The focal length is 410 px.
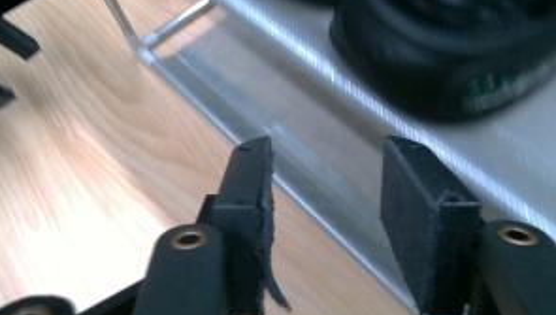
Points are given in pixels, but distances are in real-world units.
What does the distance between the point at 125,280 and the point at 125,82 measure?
7.67 inches

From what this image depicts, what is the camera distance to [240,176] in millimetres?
85

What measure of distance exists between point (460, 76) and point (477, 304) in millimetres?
77

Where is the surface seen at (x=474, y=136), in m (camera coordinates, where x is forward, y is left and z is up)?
(0.136, -0.067, 0.007)

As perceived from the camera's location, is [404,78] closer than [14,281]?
Yes

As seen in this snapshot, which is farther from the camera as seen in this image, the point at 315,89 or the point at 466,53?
the point at 315,89

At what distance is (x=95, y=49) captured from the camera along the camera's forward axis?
435mm

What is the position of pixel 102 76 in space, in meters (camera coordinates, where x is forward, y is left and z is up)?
(0.417, 0.177, 0.082)

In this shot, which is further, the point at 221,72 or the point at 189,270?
the point at 221,72

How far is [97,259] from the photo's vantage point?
33.0 centimetres

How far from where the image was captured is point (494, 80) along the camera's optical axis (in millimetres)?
127

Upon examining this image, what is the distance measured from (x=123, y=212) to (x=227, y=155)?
0.097 metres

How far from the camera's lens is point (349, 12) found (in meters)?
0.140

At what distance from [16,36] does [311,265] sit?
326 mm

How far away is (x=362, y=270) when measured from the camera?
11.91 inches

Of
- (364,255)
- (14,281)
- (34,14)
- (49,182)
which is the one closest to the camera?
(364,255)

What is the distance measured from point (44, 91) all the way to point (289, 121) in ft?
0.828

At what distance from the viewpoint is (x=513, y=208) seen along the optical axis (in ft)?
0.370

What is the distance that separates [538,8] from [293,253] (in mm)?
231

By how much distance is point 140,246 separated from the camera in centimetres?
33.0

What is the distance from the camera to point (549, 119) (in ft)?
0.455

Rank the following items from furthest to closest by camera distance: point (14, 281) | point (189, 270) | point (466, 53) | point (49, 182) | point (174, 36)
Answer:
point (174, 36), point (49, 182), point (14, 281), point (466, 53), point (189, 270)

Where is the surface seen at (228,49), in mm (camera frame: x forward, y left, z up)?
(414, 49, 109)
